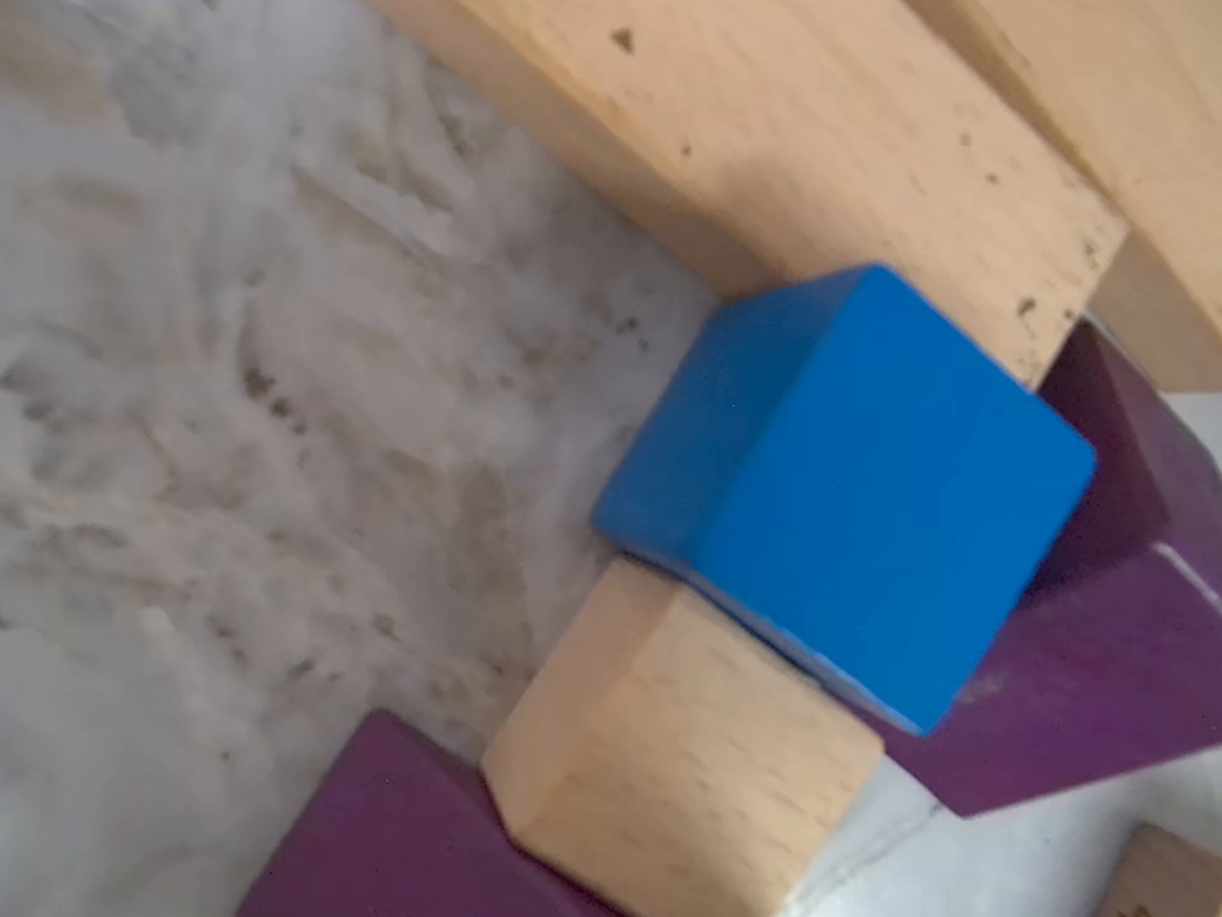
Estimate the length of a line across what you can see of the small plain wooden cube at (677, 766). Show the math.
Physical span ≈ 3.1 cm
Opposite edges: (539, 673), (813, 857)
Span in pixels = √((813 − 539)² + (857 − 673)²) = 330 px
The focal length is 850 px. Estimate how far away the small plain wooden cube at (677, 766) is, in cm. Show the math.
Depth = focal length × physical span / span in pixels = 850 × 3.1 / 330 = 8.0 cm
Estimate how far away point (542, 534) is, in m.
0.10
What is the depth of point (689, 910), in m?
0.08
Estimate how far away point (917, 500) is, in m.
0.07
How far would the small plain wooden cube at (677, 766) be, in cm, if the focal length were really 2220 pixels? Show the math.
Depth = focal length × physical span / span in pixels = 2220 × 3.1 / 330 = 20.9 cm
